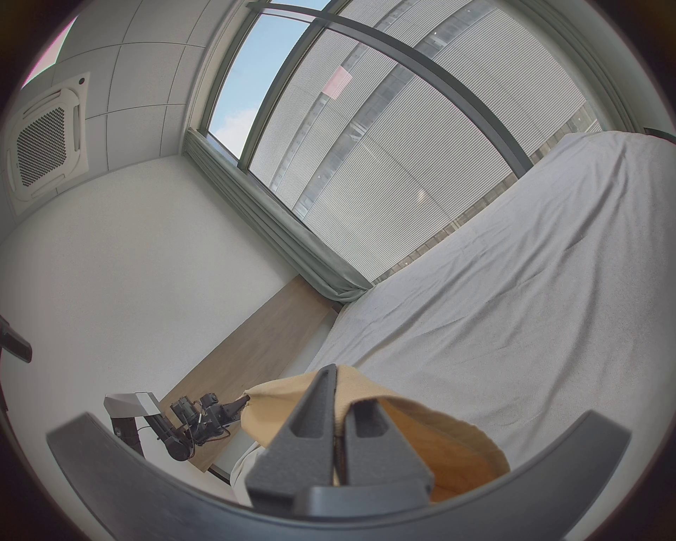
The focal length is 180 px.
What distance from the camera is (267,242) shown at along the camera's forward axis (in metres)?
1.533

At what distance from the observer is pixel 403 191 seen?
107.7 cm

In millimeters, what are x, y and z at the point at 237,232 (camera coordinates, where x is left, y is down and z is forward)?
(871, -332, 1450)

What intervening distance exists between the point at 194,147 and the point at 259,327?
77.07 inches

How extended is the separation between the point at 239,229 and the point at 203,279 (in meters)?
0.592

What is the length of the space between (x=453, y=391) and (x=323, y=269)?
121.0 cm

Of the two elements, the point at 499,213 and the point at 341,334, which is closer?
the point at 499,213

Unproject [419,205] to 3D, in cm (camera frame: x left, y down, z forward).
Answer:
(-52.5, -42.1, 107.3)

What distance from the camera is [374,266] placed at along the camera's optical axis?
1407mm

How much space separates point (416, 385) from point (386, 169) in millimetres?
1161

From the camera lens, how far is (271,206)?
135.8cm

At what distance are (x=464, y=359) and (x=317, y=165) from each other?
4.594ft

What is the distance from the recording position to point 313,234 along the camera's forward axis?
140.7 cm

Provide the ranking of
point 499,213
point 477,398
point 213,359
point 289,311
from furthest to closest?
point 289,311 > point 213,359 > point 499,213 > point 477,398

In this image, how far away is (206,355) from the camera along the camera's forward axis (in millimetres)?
839

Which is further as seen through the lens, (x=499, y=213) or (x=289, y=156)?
(x=289, y=156)

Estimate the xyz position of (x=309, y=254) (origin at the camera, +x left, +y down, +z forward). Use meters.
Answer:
(0.218, -0.125, 1.413)

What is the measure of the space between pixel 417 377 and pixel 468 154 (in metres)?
1.172

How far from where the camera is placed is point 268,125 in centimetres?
123.3

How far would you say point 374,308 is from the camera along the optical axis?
101.9 cm

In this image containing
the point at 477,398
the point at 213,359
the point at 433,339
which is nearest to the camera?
the point at 477,398

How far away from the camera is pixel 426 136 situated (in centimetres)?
86.4

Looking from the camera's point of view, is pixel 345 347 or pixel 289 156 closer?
pixel 345 347
